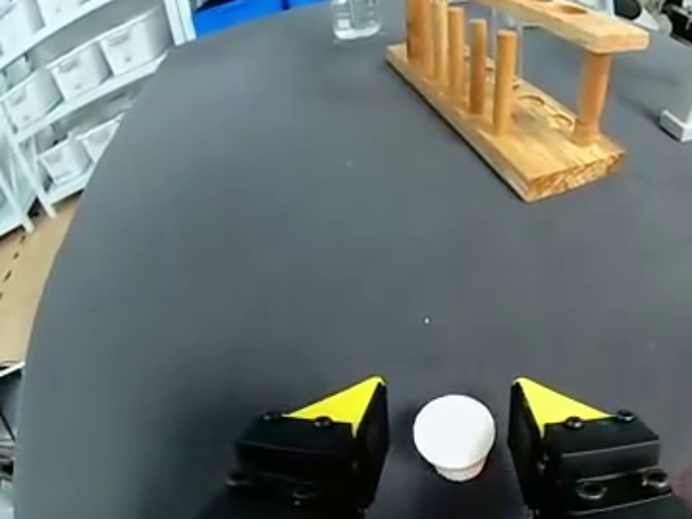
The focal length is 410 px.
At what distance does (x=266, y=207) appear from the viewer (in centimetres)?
22.5

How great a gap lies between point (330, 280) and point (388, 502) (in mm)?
96

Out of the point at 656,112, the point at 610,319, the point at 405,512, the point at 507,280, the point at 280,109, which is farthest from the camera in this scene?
the point at 280,109

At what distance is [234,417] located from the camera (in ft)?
0.47

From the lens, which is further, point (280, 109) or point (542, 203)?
point (280, 109)

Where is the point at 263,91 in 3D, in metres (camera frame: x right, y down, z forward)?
(-0.085, -0.154, 0.359)

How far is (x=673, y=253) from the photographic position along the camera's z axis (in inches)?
5.52

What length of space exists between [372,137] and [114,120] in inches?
78.70

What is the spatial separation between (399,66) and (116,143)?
29.4 centimetres

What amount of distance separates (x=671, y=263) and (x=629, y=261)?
22 millimetres

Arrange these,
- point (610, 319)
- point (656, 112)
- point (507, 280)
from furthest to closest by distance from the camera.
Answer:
point (656, 112) → point (507, 280) → point (610, 319)

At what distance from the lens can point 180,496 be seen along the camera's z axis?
123mm

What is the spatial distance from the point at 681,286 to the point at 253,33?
2.133ft

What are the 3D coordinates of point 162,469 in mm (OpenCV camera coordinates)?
(-76, 79, 131)

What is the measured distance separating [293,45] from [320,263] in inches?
15.31

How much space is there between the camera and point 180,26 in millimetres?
1527

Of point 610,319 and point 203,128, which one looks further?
point 203,128

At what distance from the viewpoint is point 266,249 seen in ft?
0.66

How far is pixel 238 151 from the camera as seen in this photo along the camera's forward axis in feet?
0.93

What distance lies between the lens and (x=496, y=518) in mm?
97

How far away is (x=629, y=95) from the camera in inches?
9.75

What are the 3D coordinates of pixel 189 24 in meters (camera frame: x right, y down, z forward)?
(-0.778, -1.015, 1.533)

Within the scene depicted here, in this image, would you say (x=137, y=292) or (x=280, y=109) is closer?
(x=137, y=292)
